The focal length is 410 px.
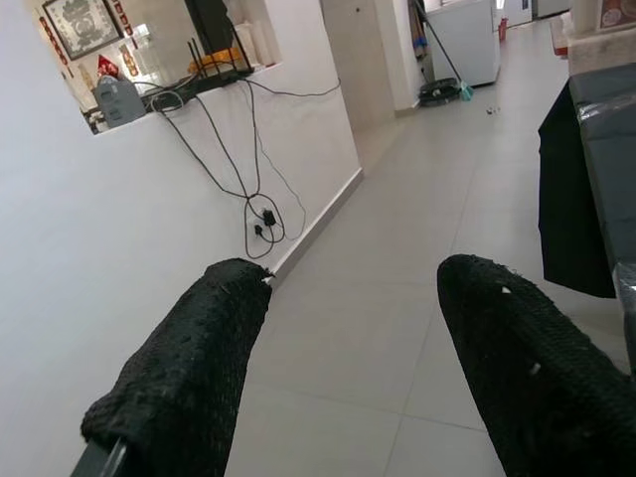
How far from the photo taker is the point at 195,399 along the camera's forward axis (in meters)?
0.061

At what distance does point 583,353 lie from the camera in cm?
6.2

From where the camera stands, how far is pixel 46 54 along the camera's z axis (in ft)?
2.892

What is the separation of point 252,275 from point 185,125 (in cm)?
124.9

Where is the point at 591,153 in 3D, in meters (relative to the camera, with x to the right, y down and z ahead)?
(0.323, -0.109, 0.485)

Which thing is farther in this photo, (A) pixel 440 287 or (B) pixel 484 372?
(A) pixel 440 287

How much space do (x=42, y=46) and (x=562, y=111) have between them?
109.2cm

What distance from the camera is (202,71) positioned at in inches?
51.56

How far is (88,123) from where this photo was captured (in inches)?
38.54

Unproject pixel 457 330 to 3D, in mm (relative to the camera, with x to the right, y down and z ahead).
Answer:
(32, 20, 95)

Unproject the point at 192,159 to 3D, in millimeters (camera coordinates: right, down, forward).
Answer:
(-401, -258, 1246)

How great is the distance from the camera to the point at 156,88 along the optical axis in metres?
1.176

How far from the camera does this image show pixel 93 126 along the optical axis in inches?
40.64

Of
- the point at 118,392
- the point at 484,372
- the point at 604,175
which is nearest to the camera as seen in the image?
the point at 118,392

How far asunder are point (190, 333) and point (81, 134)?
107.4 cm

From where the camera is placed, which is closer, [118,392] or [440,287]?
[118,392]

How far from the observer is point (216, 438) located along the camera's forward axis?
6.8cm

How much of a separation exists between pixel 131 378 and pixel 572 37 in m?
1.313

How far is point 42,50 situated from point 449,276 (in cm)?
109.3

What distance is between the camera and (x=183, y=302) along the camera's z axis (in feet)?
0.253

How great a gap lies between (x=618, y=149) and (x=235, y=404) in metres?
0.560

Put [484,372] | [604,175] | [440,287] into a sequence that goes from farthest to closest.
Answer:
1. [604,175]
2. [440,287]
3. [484,372]
